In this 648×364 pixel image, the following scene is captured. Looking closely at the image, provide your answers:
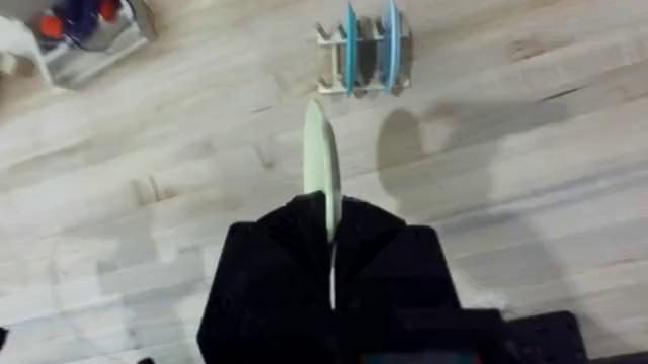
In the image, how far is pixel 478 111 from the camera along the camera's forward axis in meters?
0.497

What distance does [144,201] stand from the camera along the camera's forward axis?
605 mm

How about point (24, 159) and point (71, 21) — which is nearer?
point (71, 21)

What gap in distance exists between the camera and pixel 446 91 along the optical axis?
1.652 ft

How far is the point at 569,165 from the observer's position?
18.78 inches

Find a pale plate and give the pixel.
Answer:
[319, 166]

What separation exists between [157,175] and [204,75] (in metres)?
0.178

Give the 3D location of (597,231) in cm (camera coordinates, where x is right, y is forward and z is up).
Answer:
(34.6, 47.4, -7.0)

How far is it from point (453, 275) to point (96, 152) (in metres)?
0.599

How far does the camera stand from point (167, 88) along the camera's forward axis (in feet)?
1.935

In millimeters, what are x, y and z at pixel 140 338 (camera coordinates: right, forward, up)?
(-314, 618, -271)

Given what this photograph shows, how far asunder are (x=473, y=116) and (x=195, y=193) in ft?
1.403

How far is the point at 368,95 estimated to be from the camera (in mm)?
525

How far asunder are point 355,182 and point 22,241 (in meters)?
0.606

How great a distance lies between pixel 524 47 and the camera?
0.481m

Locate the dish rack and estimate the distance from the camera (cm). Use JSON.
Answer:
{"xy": [366, 51], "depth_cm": 51.8}

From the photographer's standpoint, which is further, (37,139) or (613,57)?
(37,139)

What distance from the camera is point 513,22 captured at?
1.584ft

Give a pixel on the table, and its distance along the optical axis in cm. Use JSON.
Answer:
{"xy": [527, 182], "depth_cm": 48.8}

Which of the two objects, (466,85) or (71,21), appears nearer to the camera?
(466,85)
